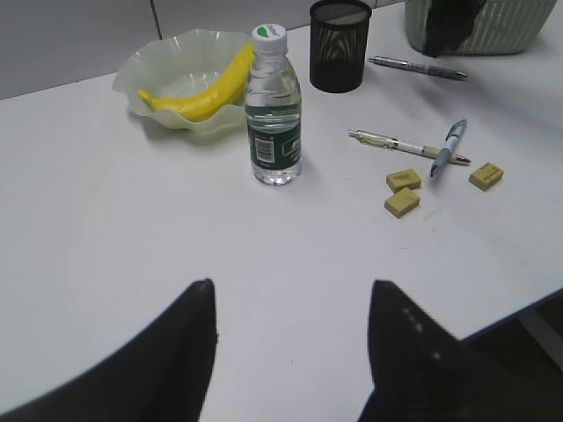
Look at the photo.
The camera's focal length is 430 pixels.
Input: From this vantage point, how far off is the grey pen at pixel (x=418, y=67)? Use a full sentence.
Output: The distance between the lens and the grey pen at pixel (x=418, y=67) is 64.8 centimeters.
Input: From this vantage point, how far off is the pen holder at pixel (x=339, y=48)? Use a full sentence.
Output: The distance between the lens and the pen holder at pixel (x=339, y=48) is 56.9 centimeters.
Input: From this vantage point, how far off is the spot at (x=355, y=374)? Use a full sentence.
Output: The distance between the lens and the spot at (x=355, y=374) is 34.5 centimeters.
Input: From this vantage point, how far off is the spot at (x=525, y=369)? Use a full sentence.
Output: The distance between the lens and the spot at (x=525, y=369) is 95.6 centimeters.
